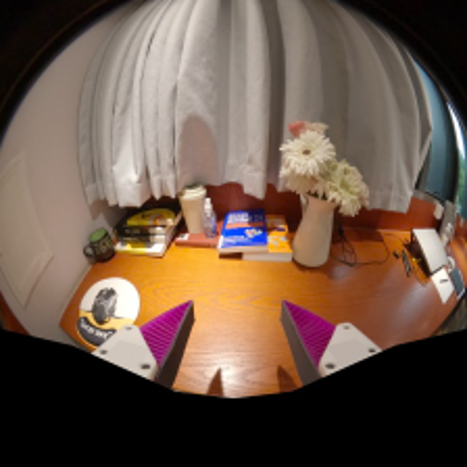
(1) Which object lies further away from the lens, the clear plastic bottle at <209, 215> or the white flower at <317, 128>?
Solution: The clear plastic bottle is more distant.
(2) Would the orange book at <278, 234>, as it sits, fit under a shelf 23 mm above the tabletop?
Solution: No
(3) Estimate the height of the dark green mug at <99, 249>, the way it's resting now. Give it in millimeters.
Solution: I'd say 100 mm.
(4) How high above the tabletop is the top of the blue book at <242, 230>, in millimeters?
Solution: Its top is 62 mm up.
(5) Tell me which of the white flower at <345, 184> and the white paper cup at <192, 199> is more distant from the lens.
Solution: Probably the white paper cup.
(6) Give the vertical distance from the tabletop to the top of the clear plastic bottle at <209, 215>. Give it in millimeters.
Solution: It reaches 151 mm.
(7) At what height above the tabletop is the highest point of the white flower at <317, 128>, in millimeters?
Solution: Its top is 394 mm up.
